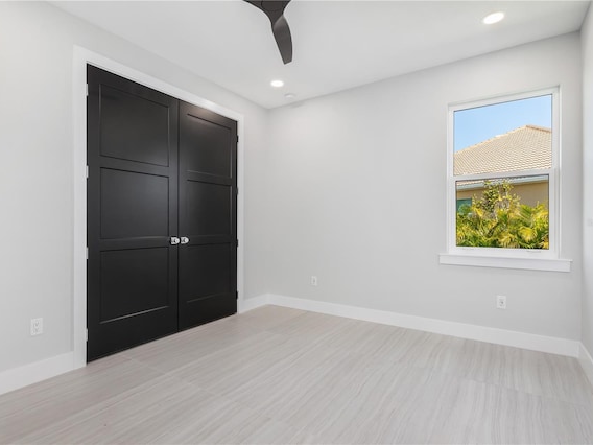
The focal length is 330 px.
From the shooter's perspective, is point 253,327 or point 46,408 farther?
point 253,327

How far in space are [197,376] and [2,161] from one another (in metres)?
1.93

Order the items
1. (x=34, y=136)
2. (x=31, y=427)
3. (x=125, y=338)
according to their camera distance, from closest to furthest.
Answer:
(x=31, y=427) → (x=34, y=136) → (x=125, y=338)

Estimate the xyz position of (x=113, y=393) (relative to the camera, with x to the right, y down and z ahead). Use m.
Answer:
(-1.19, 1.10, 2.10)

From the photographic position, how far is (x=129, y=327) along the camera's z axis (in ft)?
9.21

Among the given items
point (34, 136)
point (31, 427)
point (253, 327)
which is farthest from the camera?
point (253, 327)

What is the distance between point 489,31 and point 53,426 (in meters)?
4.03

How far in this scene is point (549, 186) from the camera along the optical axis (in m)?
2.88

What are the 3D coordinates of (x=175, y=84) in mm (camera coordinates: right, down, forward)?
(-1192, -1365, 3223)

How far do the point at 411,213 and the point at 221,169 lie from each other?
214 centimetres

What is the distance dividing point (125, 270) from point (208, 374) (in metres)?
1.14

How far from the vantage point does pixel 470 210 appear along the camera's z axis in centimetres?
325

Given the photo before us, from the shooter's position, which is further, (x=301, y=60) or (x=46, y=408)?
(x=301, y=60)

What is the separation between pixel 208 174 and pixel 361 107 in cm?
189

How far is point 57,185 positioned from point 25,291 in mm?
763

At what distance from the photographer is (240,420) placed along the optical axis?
184 cm

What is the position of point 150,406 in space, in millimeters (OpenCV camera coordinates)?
(-878, 1109, 1963)

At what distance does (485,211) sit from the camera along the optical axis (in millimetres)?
3185

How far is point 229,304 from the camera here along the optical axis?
3848mm

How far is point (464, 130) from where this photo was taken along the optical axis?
10.8ft

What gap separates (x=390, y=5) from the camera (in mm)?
2389

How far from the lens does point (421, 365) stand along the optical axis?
8.48 feet

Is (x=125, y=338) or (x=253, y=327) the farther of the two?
(x=253, y=327)
